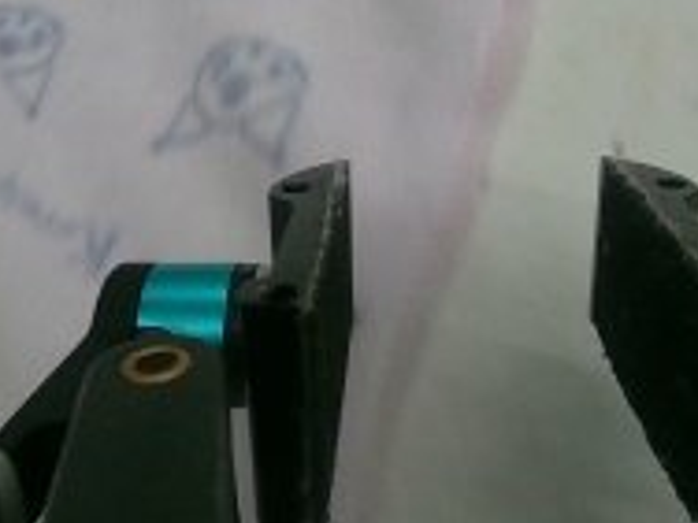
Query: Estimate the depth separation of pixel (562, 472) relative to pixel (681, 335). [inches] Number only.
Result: 1.2
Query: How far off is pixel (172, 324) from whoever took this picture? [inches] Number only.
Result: 3.1
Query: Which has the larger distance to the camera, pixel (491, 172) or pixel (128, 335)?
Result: pixel (491, 172)
